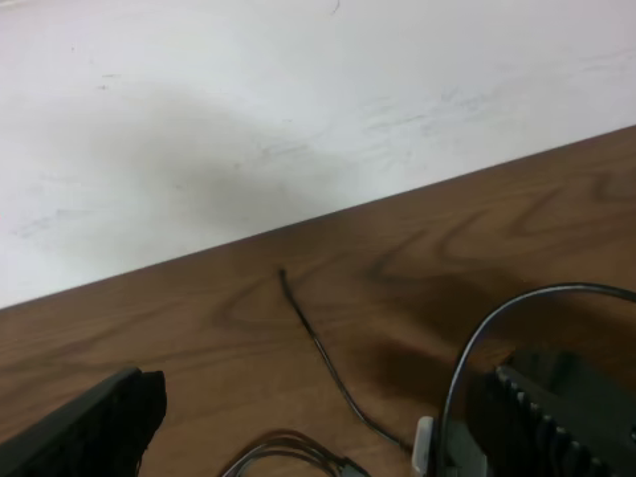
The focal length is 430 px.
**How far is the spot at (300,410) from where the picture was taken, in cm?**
That's 47cm.

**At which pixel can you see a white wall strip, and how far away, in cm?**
(286,119), 44cm

